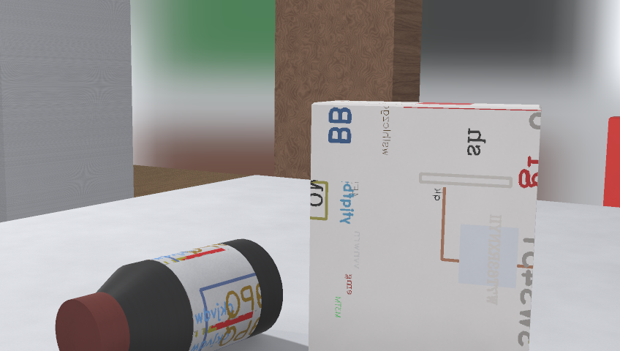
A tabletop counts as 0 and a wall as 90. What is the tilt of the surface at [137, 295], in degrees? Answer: 47°
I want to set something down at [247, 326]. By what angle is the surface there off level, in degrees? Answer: 65°
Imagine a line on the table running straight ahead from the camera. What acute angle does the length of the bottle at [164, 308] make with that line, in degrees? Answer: 38°
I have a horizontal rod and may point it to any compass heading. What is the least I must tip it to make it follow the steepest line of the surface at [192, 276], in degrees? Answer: 41°
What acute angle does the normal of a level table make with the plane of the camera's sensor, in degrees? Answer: 7°
